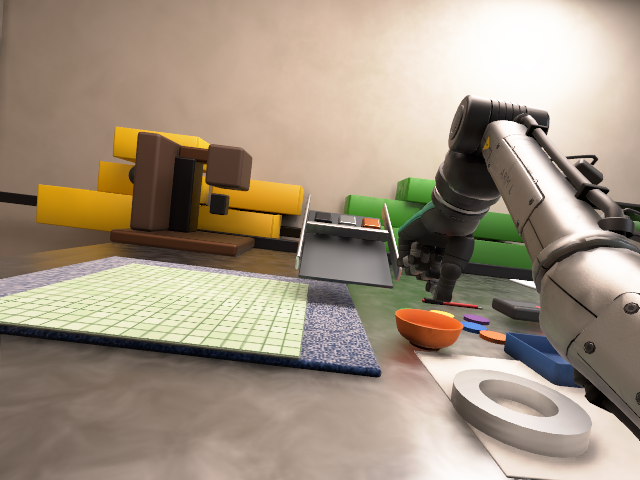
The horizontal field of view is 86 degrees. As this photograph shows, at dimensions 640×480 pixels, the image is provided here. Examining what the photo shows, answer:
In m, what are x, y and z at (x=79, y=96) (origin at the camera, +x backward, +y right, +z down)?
(-2.125, -1.485, -0.886)

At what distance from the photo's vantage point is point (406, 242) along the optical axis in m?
0.44

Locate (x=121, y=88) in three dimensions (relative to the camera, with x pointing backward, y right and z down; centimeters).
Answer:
(-212.3, -122.5, -93.5)

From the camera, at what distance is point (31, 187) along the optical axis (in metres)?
2.16

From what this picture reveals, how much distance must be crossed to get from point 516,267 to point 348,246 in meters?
1.23

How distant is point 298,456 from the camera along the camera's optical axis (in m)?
0.28

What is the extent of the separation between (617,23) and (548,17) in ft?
1.41

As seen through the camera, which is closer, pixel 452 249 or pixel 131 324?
pixel 452 249

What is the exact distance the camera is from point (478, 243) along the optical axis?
5.452 ft

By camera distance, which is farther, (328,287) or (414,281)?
(414,281)

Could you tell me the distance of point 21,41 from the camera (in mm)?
2100

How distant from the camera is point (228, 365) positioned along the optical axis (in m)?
0.42

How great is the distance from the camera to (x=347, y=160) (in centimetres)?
216.3

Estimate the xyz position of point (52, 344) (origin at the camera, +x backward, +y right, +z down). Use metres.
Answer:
(-0.418, -0.325, 0.127)

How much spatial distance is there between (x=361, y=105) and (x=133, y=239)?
5.018ft

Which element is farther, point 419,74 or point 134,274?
point 419,74

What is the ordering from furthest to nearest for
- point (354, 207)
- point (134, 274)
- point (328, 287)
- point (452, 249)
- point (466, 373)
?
point (354, 207) → point (328, 287) → point (134, 274) → point (466, 373) → point (452, 249)

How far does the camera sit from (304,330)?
21.35 inches

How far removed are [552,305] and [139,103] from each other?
8.164 ft

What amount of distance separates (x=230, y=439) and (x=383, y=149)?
206.6 cm

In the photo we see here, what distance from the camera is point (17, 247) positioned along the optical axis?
2189 millimetres

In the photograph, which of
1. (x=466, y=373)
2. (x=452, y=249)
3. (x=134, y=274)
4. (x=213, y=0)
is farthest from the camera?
(x=213, y=0)

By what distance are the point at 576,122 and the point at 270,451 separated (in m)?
2.65
